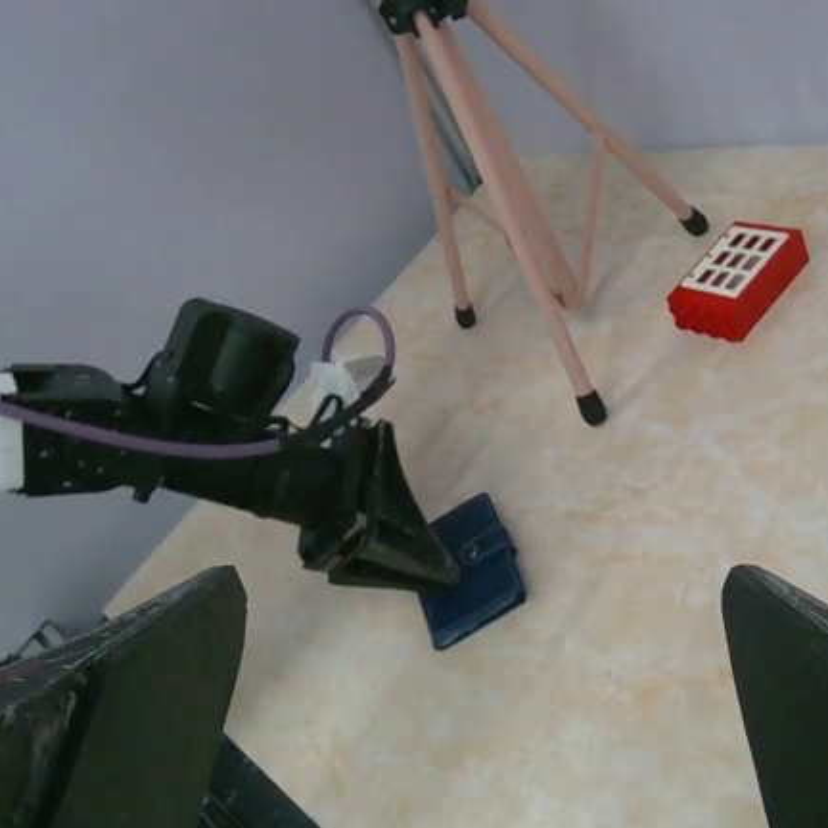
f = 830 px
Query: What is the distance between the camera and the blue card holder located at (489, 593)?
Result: 573 mm.
